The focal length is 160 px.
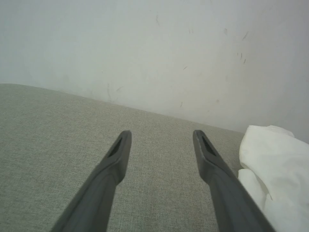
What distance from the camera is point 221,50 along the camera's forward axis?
0.478 metres

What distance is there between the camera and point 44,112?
0.330 m

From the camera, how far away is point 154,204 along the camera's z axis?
0.206 metres

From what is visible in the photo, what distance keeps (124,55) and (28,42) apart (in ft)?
0.953

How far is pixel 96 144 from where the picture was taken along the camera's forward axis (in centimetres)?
27.6

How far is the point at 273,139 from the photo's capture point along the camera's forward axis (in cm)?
23.8

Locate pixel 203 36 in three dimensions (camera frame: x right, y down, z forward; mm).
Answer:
(147, -237, 464)

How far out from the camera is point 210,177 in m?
0.077

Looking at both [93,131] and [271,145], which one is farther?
[93,131]

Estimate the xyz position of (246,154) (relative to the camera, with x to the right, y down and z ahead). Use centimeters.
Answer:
(14.8, 6.3, 24.5)

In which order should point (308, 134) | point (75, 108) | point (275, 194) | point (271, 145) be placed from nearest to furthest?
point (275, 194) < point (271, 145) < point (75, 108) < point (308, 134)

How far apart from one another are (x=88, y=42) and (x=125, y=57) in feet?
0.380

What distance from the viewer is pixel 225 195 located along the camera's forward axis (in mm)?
62

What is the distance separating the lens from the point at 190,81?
533 millimetres

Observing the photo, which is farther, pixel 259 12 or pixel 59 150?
pixel 259 12

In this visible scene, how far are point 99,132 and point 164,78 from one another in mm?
307

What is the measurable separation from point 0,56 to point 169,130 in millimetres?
592
